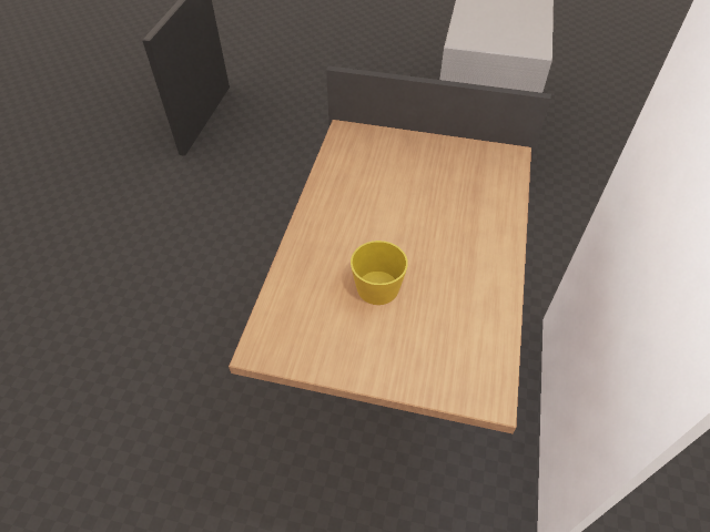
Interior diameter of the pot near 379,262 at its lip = 4.1 in
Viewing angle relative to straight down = 39°
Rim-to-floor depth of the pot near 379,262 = 3.1 in
